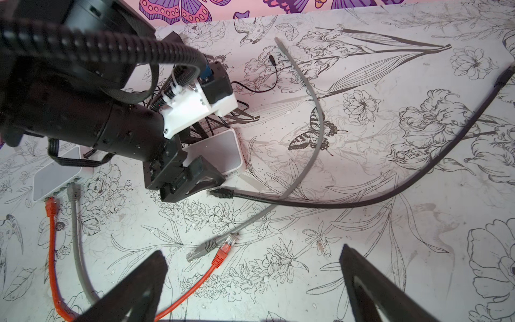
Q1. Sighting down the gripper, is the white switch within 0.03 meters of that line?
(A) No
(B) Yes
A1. A

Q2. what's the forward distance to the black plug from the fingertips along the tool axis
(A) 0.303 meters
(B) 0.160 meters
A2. B

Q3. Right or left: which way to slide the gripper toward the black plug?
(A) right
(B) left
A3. B

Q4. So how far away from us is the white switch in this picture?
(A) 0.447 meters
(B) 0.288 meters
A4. B

